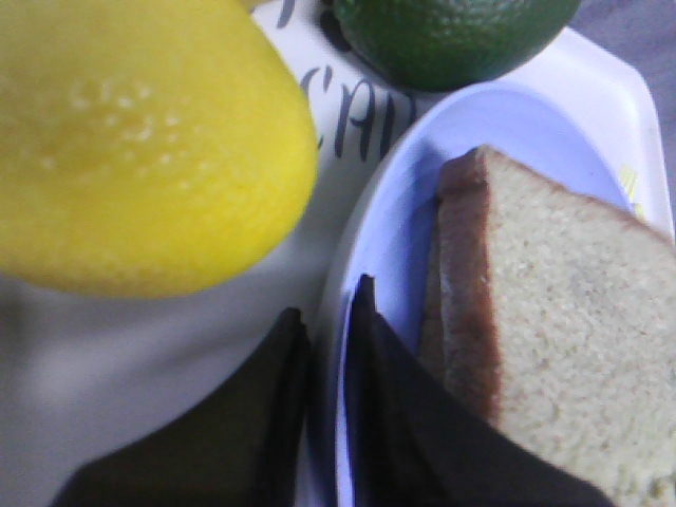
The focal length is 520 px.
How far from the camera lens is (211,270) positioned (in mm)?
99

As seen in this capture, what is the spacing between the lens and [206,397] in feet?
0.263

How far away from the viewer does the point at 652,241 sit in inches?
7.62

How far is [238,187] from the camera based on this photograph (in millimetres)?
90

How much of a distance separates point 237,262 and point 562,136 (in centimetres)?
17.0

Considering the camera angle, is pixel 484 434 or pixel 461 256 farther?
pixel 461 256

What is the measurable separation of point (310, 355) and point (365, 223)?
37 millimetres

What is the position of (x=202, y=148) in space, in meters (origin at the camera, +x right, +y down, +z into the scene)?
(-0.022, -0.013, 0.083)

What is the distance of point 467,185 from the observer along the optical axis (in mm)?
161

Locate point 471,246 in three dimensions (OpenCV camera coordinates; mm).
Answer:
(39, 5, 152)

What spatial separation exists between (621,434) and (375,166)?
11.2 cm

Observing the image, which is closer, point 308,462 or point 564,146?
point 308,462

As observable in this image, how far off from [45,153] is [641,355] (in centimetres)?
17.5

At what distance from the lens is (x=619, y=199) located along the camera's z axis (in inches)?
9.52

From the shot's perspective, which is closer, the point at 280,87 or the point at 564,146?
the point at 280,87

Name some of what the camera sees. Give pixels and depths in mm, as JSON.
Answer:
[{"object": "plain bread", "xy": [570, 316], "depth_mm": 158}]

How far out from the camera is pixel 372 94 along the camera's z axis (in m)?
0.189

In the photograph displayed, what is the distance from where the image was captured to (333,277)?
133mm
